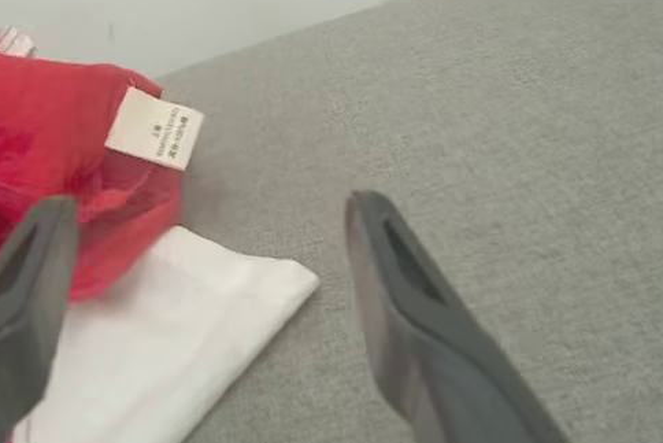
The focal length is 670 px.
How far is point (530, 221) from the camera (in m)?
0.237
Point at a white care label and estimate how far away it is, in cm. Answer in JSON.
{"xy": [154, 133], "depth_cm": 26.1}
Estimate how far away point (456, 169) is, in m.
0.271
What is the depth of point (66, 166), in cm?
23.9
